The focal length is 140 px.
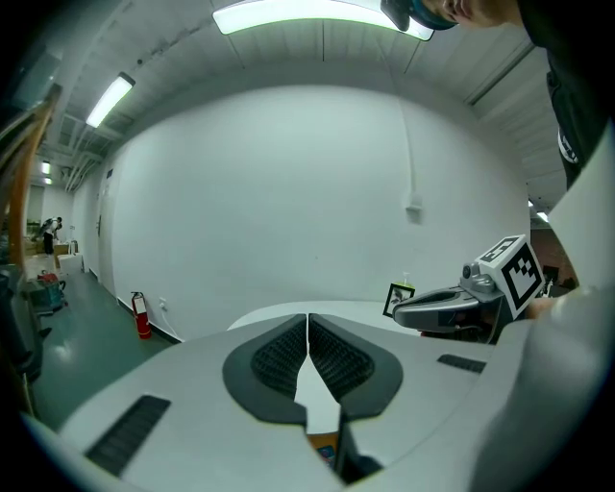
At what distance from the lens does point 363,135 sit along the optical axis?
2.440ft

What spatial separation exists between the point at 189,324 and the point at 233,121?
5.138 feet

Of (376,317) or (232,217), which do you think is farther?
(232,217)

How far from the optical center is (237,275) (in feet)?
2.688

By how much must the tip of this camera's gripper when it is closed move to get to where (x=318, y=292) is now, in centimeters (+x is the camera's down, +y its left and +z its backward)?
(22.9, -6.4, -67.2)

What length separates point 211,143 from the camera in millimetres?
826

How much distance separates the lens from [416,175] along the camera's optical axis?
0.720 meters

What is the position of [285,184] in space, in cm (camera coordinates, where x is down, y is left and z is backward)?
(-32.9, 11.1, -78.7)

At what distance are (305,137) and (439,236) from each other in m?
1.027

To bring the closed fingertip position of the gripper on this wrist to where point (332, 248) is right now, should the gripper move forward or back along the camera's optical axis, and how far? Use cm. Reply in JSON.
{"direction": "forward", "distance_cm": 66.4}

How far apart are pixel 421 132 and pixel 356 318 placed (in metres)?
1.253

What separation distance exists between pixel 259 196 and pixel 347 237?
0.546 meters

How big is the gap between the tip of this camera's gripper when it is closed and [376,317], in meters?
0.638

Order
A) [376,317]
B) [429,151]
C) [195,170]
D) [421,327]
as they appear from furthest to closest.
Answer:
1. [195,170]
2. [429,151]
3. [376,317]
4. [421,327]

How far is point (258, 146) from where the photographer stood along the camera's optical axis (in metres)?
0.796

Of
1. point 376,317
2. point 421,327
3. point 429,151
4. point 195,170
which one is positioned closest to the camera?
point 421,327

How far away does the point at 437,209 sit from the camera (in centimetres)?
71.1

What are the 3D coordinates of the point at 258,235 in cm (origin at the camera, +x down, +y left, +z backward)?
(-3.5, 26.5, -80.4)

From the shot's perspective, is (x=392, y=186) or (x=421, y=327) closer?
(x=421, y=327)

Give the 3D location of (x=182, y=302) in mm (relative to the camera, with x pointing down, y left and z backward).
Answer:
(462, 944, -869)

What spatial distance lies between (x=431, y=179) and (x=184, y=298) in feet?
6.264

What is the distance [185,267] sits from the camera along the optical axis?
85.7 centimetres

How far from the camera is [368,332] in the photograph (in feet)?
0.233

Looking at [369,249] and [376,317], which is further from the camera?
[369,249]

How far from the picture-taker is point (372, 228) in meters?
0.754

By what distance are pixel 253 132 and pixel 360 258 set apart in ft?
3.416

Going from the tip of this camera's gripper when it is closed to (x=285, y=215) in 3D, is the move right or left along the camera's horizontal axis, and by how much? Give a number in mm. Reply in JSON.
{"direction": "left", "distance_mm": 117}
